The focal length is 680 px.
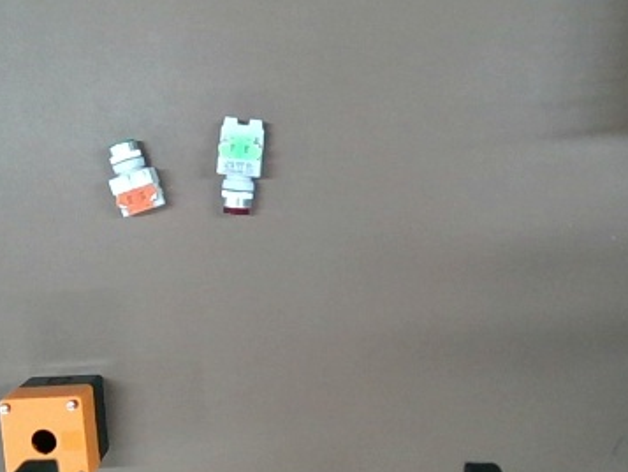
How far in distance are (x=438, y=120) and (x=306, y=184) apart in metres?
0.13

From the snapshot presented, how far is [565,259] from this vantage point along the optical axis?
2.066 feet

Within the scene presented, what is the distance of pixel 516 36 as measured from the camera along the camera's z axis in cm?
60.8

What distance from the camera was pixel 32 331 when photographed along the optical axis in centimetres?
62.5

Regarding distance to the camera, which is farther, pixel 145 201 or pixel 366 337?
pixel 366 337

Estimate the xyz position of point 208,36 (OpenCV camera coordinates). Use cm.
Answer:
(-9.3, -17.6, 60.1)

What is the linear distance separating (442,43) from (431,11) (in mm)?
29

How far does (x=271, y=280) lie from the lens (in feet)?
2.05

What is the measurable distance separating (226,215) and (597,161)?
34.0 cm

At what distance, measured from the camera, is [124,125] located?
607mm

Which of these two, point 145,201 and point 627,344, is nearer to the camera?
point 145,201

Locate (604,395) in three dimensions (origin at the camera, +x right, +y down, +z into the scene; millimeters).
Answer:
(274, 151, 644)

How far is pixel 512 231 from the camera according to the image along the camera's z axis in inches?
24.64

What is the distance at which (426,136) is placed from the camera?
615 millimetres

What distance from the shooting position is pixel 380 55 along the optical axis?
23.89 inches

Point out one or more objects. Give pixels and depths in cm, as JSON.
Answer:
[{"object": "orange-red block", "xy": [136, 180], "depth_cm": 58.6}, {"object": "orange square box", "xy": [51, 425], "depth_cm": 57.3}, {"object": "red button", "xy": [241, 161], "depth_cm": 58.8}]

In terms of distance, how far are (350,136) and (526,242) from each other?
0.617 ft
